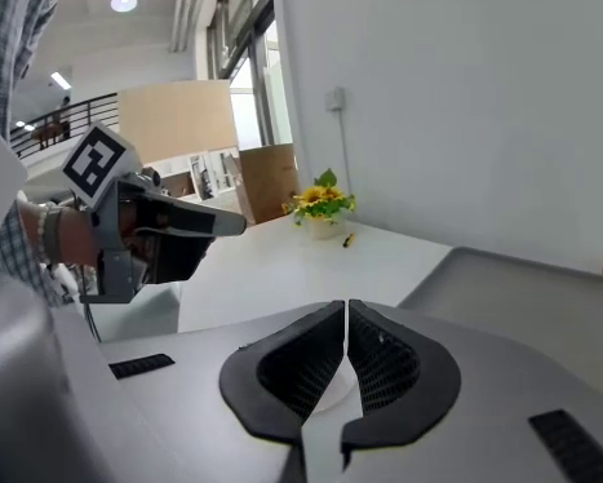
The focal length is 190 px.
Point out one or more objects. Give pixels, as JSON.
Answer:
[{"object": "grey tray", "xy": [544, 292]}]

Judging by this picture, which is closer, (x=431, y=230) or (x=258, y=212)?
(x=431, y=230)

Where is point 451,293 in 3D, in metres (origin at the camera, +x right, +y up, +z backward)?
(0.233, -0.094, -0.256)

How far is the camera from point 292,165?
1.15m

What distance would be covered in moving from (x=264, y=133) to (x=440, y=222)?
181.6 cm

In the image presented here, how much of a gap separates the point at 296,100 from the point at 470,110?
2.674 ft

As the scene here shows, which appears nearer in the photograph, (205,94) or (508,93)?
(508,93)

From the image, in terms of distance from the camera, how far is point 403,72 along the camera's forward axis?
0.39m

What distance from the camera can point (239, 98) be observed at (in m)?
2.21

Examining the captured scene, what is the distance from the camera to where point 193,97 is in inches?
51.90

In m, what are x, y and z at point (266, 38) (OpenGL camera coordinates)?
(-0.484, 2.008, -1.379)

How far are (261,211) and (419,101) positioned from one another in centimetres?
94.3

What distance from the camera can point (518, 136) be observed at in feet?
0.76

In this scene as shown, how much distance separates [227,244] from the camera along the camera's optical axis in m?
0.80

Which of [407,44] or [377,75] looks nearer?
[407,44]

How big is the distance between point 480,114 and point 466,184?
0.639ft

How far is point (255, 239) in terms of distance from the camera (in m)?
0.78

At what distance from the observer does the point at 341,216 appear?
60.4 centimetres
